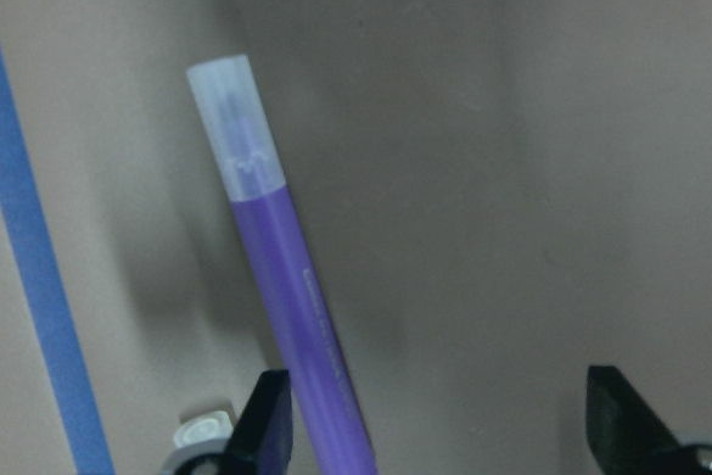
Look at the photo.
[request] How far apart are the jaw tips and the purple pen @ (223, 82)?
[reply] Distance is 10.2 centimetres.
